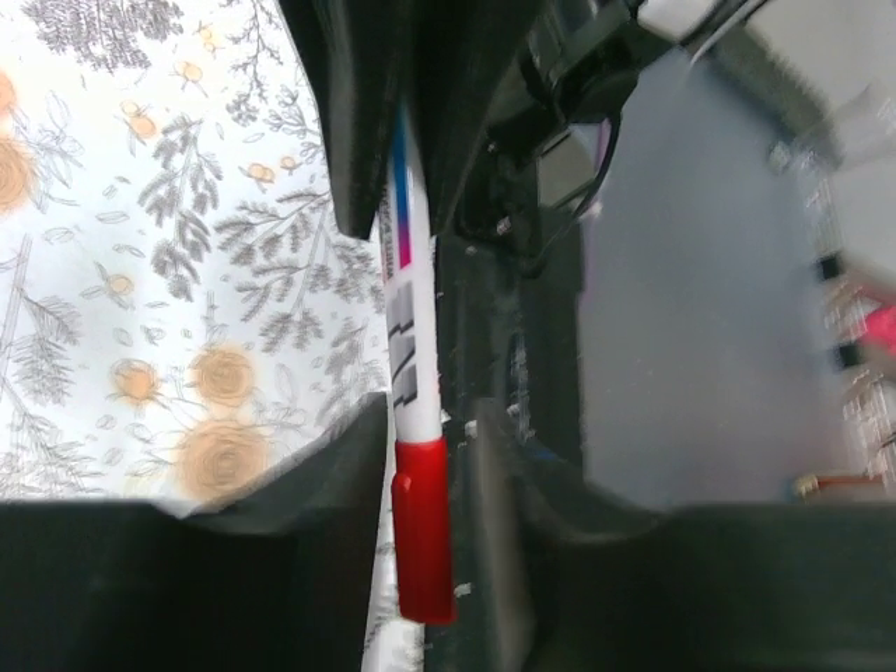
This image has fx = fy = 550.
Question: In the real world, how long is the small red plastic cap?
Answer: 1.5 inches

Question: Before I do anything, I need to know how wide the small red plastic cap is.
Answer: 0.4 inches

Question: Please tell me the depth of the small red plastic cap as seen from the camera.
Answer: 4.4 inches

